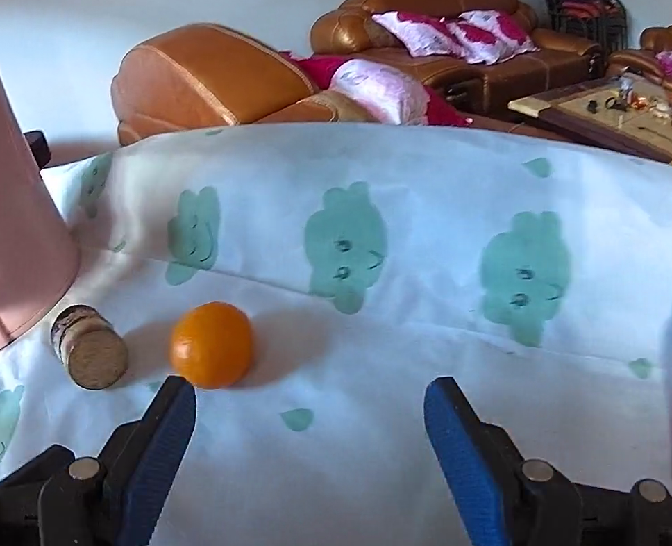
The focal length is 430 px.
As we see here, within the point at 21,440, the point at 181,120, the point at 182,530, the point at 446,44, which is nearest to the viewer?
the point at 182,530

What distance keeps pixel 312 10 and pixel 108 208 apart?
2439mm

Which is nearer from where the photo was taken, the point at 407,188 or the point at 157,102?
the point at 407,188

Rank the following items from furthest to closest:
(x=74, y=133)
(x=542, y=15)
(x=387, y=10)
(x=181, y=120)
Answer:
(x=542, y=15) > (x=387, y=10) > (x=74, y=133) > (x=181, y=120)

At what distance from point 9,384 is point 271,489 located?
16.5cm

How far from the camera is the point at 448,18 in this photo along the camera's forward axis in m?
2.31

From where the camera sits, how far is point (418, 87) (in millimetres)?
1203

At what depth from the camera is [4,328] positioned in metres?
0.21

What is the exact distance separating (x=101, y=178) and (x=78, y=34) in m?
1.97

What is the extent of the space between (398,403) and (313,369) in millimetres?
41

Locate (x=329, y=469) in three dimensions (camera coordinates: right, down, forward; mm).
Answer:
(-2, 72, 145)

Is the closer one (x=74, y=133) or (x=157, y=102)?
(x=157, y=102)

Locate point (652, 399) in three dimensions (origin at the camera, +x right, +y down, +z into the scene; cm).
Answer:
(14.2, 5.5, 14.5)

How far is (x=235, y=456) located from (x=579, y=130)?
1462mm

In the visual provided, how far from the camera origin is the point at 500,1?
2585 mm

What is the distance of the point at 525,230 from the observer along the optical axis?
0.598ft

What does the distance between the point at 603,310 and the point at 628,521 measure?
0.13m

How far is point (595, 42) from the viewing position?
2.70m

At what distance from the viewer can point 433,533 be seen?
121 mm

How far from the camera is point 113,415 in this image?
0.548 ft

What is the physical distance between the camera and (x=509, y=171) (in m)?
0.19

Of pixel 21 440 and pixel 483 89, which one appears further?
pixel 483 89

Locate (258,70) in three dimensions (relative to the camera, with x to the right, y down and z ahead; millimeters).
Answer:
(-192, -519, 993)
